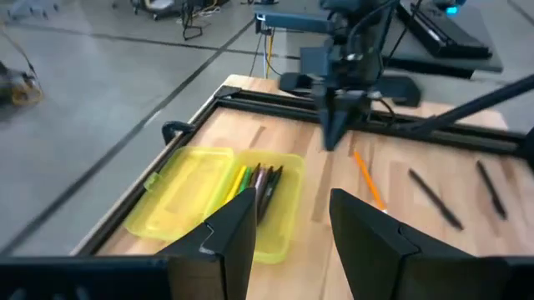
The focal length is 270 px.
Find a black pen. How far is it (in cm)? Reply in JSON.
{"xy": [445, 212], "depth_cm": 47.3}
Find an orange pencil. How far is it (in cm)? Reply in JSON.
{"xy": [373, 188], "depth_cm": 51.6}
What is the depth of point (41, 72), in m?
2.773
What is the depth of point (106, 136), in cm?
200.7
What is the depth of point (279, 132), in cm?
65.4
